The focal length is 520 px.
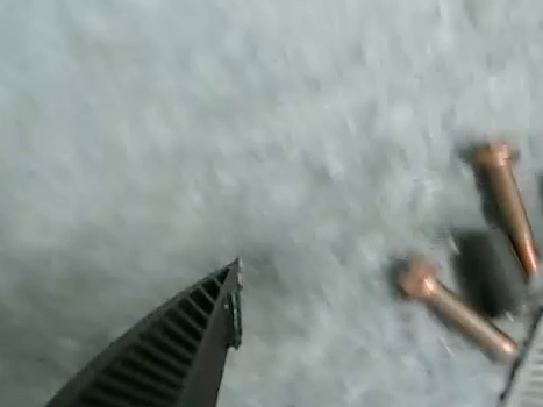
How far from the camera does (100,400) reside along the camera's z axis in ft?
0.283

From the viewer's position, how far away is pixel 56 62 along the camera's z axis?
0.283 m

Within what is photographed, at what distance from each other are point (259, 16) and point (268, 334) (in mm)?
174

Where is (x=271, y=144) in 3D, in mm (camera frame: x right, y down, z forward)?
(0, -28, 249)

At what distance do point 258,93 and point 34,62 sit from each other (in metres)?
0.127

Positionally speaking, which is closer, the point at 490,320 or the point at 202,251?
the point at 490,320

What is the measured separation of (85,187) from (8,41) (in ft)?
0.375

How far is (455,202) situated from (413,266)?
36mm

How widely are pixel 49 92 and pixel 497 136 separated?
224 mm

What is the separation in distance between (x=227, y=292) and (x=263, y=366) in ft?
0.288

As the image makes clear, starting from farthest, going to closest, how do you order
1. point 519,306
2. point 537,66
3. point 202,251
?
1. point 537,66
2. point 202,251
3. point 519,306

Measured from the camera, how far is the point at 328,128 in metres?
0.250

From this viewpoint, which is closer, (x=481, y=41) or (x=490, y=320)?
(x=490, y=320)

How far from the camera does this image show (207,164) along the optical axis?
24.6cm

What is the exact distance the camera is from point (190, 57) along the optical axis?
0.278m

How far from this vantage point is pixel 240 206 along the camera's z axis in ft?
0.770

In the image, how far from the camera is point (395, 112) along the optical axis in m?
0.252

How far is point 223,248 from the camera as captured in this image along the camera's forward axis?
0.743 ft

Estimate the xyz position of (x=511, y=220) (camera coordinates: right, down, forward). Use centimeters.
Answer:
(9.8, 0.7, 21.8)

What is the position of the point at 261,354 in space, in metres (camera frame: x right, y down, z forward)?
(-0.004, 0.059, 0.206)

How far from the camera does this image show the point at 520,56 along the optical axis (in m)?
0.262

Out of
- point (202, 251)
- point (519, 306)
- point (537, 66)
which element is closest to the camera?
point (519, 306)

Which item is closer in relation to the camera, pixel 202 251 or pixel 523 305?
pixel 523 305
